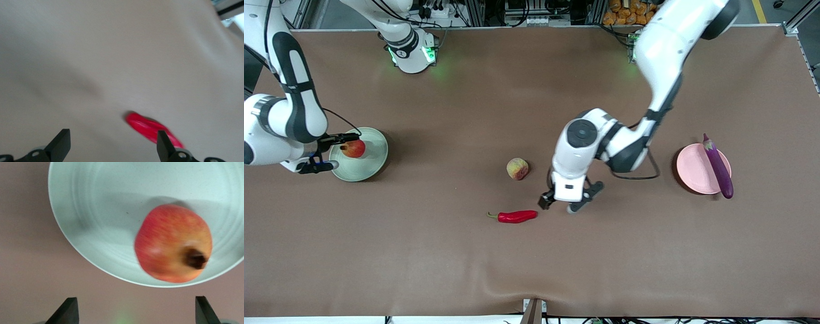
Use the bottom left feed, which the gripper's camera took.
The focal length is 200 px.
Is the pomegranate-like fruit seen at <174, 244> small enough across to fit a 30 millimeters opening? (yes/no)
no
